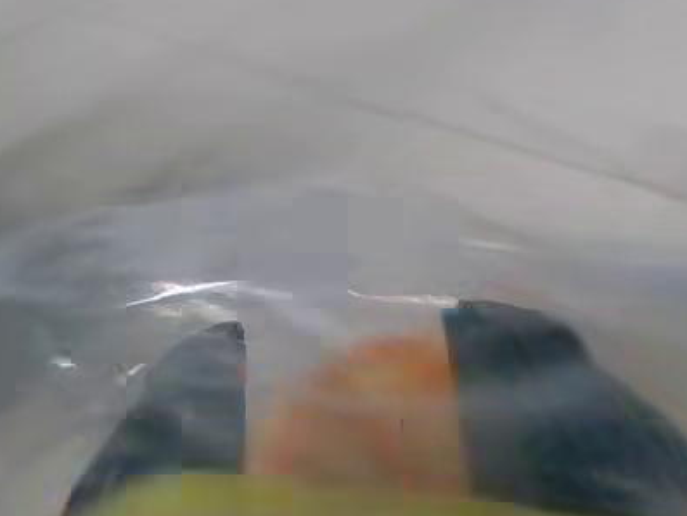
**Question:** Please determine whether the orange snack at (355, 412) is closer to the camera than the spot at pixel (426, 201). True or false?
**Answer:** true

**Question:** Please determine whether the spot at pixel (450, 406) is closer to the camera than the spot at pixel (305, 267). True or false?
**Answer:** true

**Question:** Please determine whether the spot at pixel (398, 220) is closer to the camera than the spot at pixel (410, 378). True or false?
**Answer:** false

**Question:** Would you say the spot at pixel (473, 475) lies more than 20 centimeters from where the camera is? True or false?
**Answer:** false

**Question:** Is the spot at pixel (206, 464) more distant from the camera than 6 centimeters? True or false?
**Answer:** true

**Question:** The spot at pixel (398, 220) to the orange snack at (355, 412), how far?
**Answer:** 8.3 centimeters

